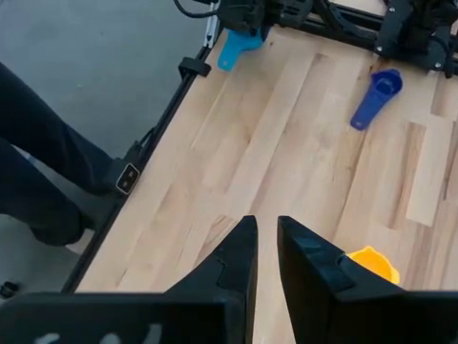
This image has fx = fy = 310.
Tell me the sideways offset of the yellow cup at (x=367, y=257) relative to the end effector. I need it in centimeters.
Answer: 16.9 cm right
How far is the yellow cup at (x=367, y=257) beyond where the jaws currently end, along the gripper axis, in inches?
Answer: 10.8 in
